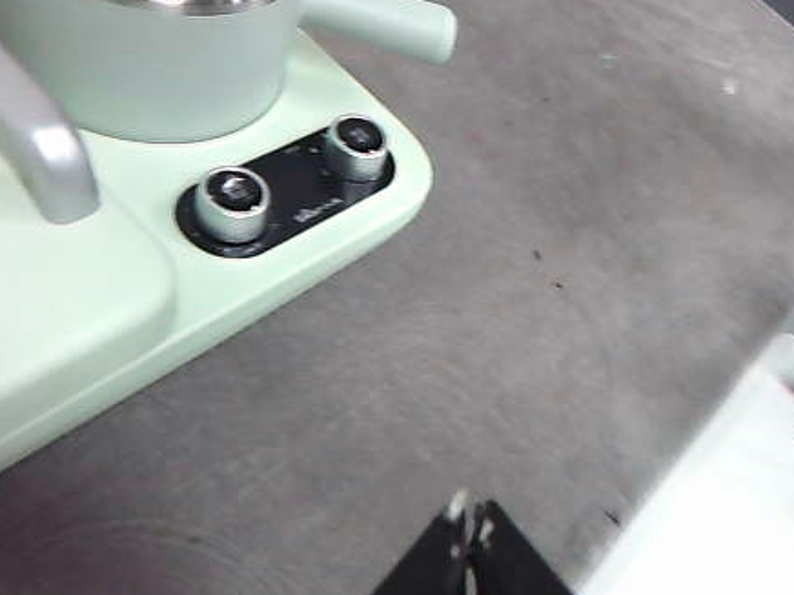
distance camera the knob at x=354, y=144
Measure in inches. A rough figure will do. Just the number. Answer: 18
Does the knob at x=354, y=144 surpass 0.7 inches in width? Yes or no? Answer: yes
